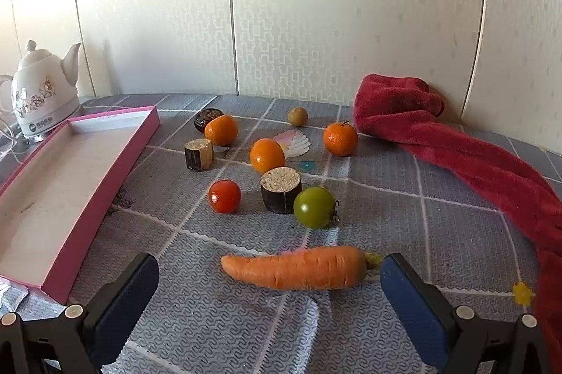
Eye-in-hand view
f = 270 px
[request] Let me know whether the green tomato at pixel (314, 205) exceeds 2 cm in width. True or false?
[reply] True.
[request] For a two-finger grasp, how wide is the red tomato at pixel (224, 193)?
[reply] 2.8 cm.
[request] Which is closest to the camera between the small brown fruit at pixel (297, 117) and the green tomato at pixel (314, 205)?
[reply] The green tomato.
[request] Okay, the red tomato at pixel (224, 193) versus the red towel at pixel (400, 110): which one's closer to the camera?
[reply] The red tomato.
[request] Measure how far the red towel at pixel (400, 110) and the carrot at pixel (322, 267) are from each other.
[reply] 22.9 cm.
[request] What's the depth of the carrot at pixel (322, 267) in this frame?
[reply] 15.7 cm.
